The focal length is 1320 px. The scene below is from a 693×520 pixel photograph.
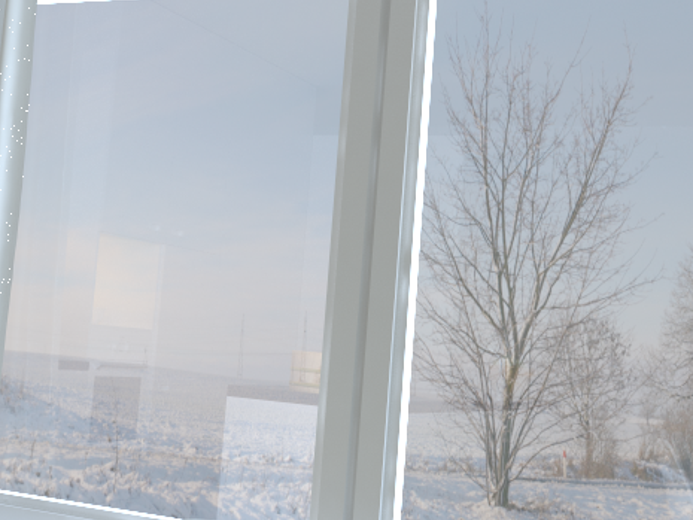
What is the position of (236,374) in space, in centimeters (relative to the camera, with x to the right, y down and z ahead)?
(-28, 29, 333)

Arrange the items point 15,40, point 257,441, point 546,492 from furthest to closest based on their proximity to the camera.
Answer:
point 15,40
point 257,441
point 546,492

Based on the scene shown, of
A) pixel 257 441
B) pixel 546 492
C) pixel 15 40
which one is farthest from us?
pixel 15 40

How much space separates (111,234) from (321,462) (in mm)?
847

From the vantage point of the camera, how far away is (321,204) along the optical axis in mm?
3285

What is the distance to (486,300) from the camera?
311cm

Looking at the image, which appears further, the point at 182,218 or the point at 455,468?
the point at 182,218

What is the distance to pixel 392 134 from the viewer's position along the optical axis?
3197 millimetres

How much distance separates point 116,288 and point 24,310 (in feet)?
1.00

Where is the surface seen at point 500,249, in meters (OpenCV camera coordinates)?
(0.35, -0.03, 3.11)

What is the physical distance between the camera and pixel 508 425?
3065 mm

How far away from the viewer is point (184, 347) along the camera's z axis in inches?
133

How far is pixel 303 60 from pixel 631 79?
31.8 inches

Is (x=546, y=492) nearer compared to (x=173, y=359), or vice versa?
(x=546, y=492)

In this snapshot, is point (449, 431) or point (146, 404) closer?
point (449, 431)

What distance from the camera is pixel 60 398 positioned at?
11.5 feet

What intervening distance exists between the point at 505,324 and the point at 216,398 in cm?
76

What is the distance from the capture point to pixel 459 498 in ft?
10.1

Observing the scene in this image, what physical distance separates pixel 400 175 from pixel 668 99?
0.63 m

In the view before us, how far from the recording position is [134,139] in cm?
350

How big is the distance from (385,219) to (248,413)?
1.97 feet

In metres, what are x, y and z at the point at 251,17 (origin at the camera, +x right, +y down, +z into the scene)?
(-0.25, -0.63, 3.41)

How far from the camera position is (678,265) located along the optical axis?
296 centimetres
